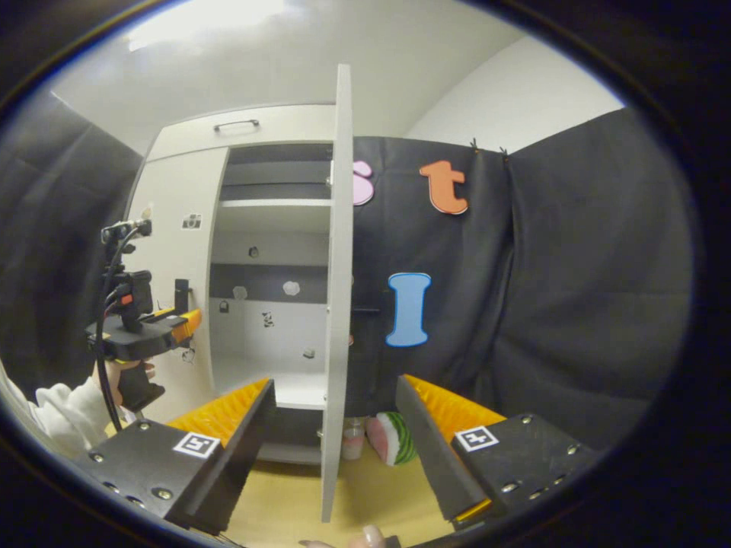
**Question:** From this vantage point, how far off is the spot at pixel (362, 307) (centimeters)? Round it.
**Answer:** 92 cm

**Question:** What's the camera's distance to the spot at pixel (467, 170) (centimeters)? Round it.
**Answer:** 92 cm

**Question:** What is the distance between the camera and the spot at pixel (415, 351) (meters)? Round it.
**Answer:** 0.91 m

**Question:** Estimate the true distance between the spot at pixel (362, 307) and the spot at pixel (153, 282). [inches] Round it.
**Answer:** 28 in

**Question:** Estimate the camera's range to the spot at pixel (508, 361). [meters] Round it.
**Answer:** 0.83 m

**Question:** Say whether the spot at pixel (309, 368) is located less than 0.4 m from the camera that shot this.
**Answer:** no

